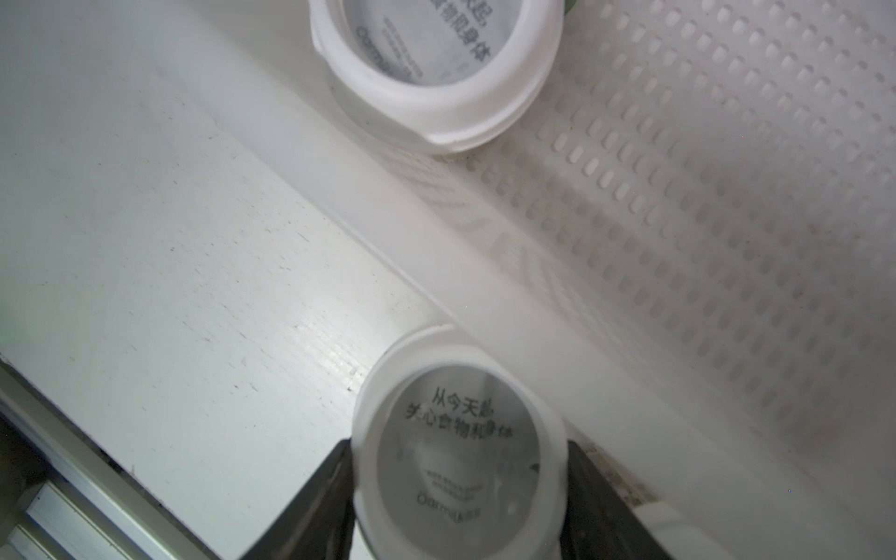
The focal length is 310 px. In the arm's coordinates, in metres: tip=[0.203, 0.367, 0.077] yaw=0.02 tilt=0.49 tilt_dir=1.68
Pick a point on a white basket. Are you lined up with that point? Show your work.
White basket: pixel (658, 248)
Spot straight below the gripper: (458, 383)
Offset right in the image ≈ 0.101 m
Offset up in the image ≈ 0.067 m
Image right, in the arm's axes = (cos(yaw), sin(yaw)) = (cos(0.02), sin(0.02)) = (1.000, 0.020)
Image up, in the arm's axes = (-sin(yaw), cos(yaw)) = (-0.020, 1.000)
Move = offset right * image right + offset up * image up = 0.101 * (1.000, 0.020) + 0.067 * (-0.020, 1.000) = (0.100, 0.069) m
New position = tip + move = (0.203, 0.367) + (0.100, 0.069) = (0.303, 0.436) m
Length of the move = sqrt(0.100^2 + 0.069^2) = 0.121 m
Lined up (within 0.02 m)? 0.121 >= 0.02, so no
